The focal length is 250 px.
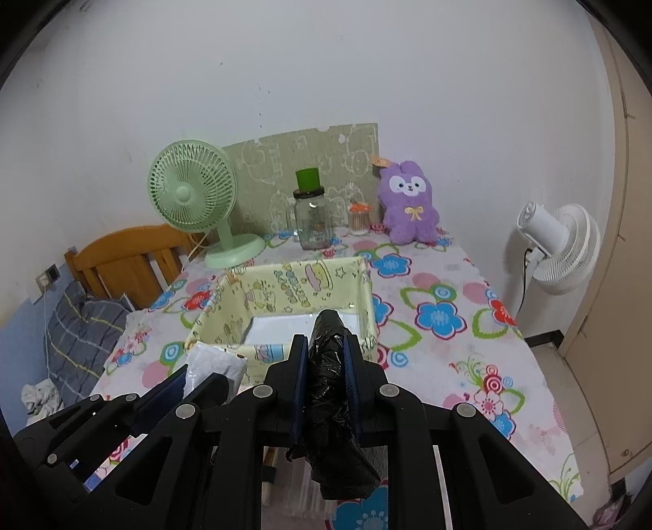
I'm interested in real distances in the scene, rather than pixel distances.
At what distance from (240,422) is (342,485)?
0.209 feet

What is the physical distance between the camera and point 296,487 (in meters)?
0.175

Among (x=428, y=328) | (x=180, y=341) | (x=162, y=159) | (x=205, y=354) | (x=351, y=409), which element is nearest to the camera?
(x=351, y=409)

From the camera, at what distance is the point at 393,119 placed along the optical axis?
0.536 meters

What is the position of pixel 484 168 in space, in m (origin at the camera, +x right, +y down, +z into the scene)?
(0.468, -0.324, 0.570)

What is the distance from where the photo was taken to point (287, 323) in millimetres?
368

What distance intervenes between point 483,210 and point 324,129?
52.4 cm

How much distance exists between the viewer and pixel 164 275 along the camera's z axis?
2.639ft

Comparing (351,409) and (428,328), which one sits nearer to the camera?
(351,409)

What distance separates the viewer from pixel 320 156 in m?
0.606

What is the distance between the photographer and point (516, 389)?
0.216m

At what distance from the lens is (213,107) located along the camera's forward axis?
526 mm

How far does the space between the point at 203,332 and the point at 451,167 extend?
70.0 centimetres

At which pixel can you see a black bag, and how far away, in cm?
(326, 367), 11.2 cm

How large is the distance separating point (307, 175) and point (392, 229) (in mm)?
229

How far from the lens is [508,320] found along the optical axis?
311 mm

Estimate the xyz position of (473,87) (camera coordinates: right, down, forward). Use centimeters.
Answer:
(41.0, -52.6, 44.4)

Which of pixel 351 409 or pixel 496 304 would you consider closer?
pixel 351 409
